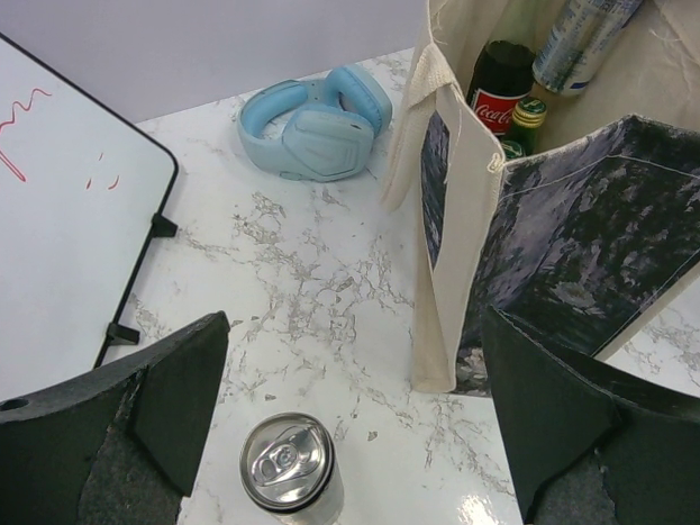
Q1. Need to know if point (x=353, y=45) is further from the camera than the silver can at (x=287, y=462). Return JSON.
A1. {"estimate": true}

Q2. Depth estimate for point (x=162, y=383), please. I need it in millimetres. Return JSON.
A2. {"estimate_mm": 100}

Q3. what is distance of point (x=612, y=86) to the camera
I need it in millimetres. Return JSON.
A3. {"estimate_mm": 355}

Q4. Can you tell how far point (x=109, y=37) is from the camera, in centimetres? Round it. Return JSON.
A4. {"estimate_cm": 57}

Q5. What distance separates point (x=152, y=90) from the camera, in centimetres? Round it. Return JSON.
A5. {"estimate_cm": 64}

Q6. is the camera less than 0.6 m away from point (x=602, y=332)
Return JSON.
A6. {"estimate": true}

